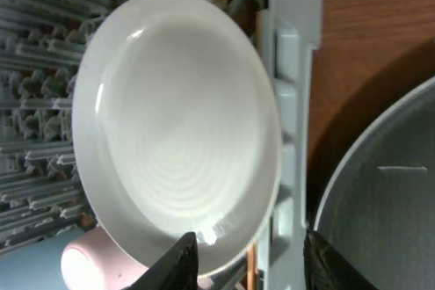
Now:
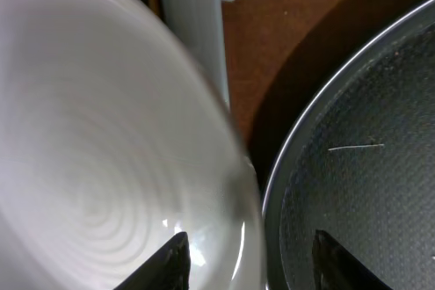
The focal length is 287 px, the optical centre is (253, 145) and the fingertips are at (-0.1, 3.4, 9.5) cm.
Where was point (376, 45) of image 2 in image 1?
[423, 90]
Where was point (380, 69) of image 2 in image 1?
[427, 109]
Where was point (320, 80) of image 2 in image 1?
[377, 113]
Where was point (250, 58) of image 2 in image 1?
[323, 92]
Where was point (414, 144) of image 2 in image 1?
out of view
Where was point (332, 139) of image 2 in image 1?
[383, 159]
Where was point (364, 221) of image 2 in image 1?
[405, 233]
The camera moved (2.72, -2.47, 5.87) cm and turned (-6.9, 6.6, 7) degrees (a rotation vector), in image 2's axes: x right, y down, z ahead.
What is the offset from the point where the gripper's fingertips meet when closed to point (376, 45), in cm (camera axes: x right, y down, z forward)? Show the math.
Match in image 1: (423, 90)
Lens distortion: small
With the camera's turn undone = (423, 90) rotated by (6.9, -6.6, -7) degrees = (376, 39)
Parallax in y = 39 - 45 = -6 px, too small to triangulate
Estimated depth ≈ 16.1 cm
Right of the camera = (x - centre x) * depth / focal length = (376 - 253) * 16.1 / 287 = 6.9 cm
Down from the camera = (y - centre y) * depth / focal length = (45 - 145) * 16.1 / 287 = -5.6 cm
Offset = (right, down, depth) - fingertips = (6.9, -5.6, 16.1) - (-0.1, 3.4, 9.5) = (7.0, -9.0, 6.6) cm
Between the fingers? no
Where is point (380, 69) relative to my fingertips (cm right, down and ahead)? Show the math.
Match in image 1: (427, 109)
Lens distortion: small
With the camera's turn undone = (427, 109) rotated by (6.9, -6.6, -7) degrees = (381, 58)
Parallax in y = 58 - 69 = -11 px
Pixels from centre = 58 - 145 = -87 px
Depth = (focal length * move down - pixels from centre * move ahead) / parallax = (287 * (-2.47) - (-87) * 5.87) / (-11) = (-708.89 - (-510.69)) / (-11) = -198.2 / (-11) = 18.0 cm
Right of the camera = (x - centre x) * depth / focal length = (380 - 253) * 18.0 / 287 = 8.0 cm
Down from the camera = (y - centre y) * depth / focal length = (69 - 145) * 18.0 / 287 = -4.8 cm
Offset = (right, down, depth) - fingertips = (8.0, -4.8, 18.0) - (-0.1, 3.4, 9.5) = (8.1, -8.2, 8.5) cm
Between the fingers? no
